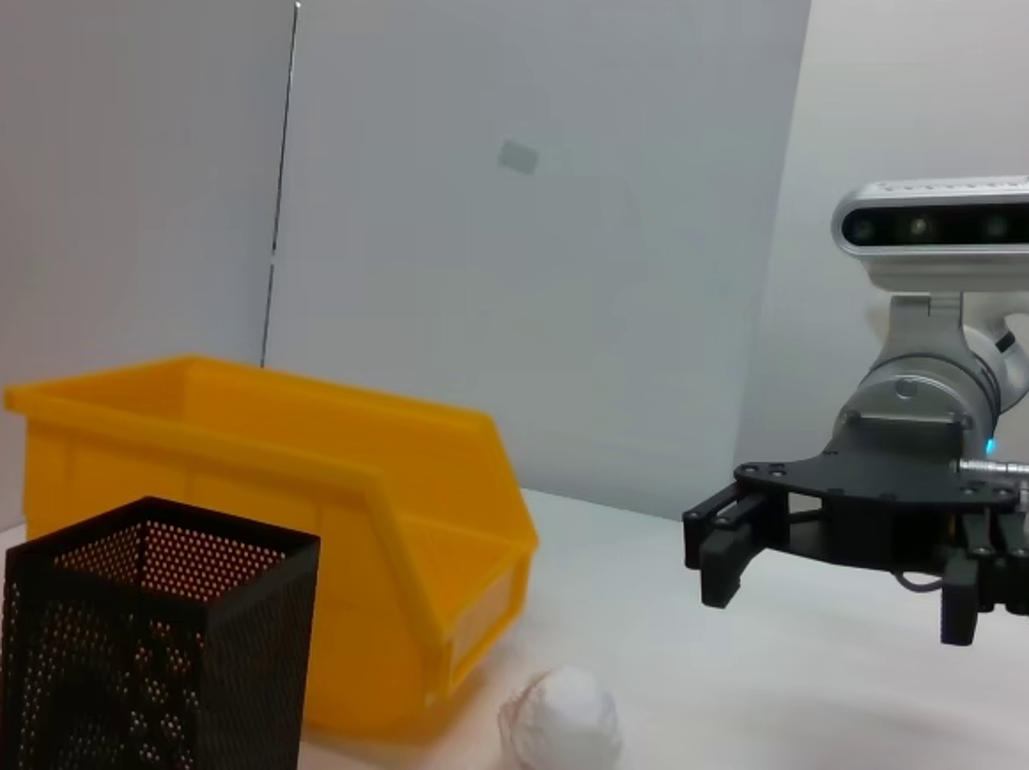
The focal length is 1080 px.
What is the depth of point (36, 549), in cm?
33.9
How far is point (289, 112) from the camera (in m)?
0.910
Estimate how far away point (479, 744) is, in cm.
47.1
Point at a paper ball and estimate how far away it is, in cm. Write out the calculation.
Location: (562, 723)
Edges: (496, 717), (617, 717)
Span in the image = 617 - 496 = 121 px
Physical span ≈ 5.0 cm
Distance from the camera = focal length × physical span / span in the image = 1080 × 5.0 / 121 = 44.6 cm
